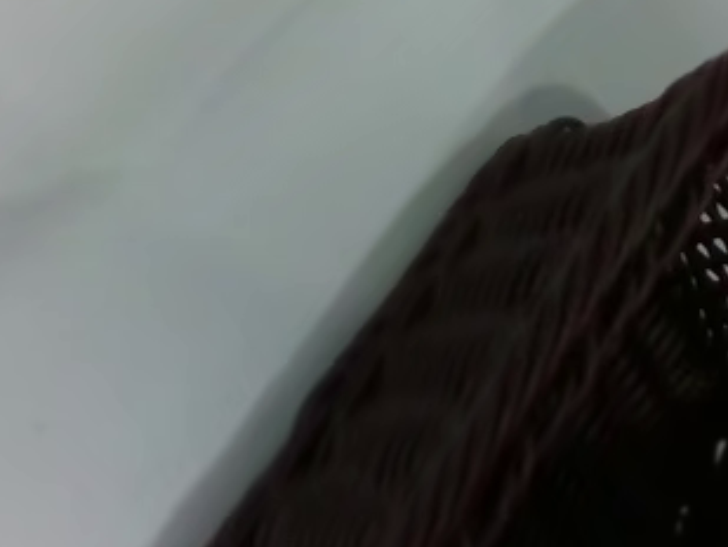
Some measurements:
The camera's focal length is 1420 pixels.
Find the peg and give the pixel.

Not in frame.

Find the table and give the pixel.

(x=83, y=81)

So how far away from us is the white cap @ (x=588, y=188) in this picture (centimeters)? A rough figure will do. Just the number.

No white cap in view.

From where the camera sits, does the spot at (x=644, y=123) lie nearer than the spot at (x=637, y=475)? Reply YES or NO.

YES.

